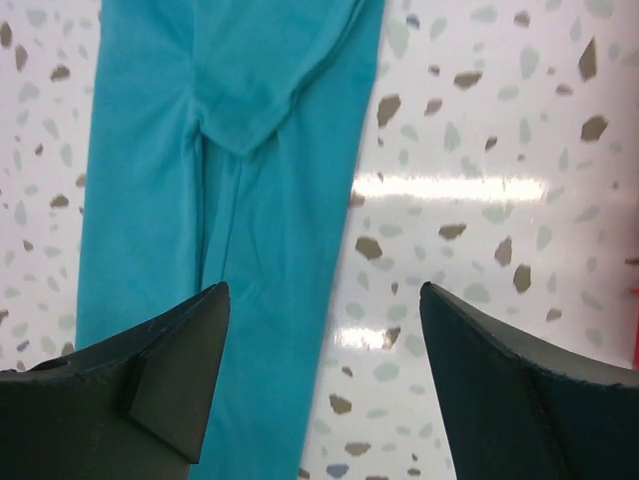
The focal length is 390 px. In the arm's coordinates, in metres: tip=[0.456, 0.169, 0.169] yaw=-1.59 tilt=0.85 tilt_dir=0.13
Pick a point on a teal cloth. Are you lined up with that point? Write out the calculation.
Teal cloth: at (230, 104)
Where the gripper would land if it went straight down: (358, 262)
Error right in the image ≈ -0.093 m
Error up in the image ≈ 0.117 m
Image right, in the arm's axes = (cos(yaw), sin(yaw)) = (cos(-1.59), sin(-1.59)) = (-0.019, -1.000)
Image up, in the arm's axes = (-sin(yaw), cos(yaw)) = (1.000, -0.019)
Move = error right × image right + error up × image up = -0.093 × (-0.019, -1.000) + 0.117 × (1.000, -0.019) = (0.119, 0.091) m
New position = tip + move = (0.456, 0.169) + (0.119, 0.091) = (0.575, 0.260) m
Length of the move = √(0.119² + 0.091²) = 0.150 m
Lined up (within 0.02 m)? 0.150 ≥ 0.02, so no
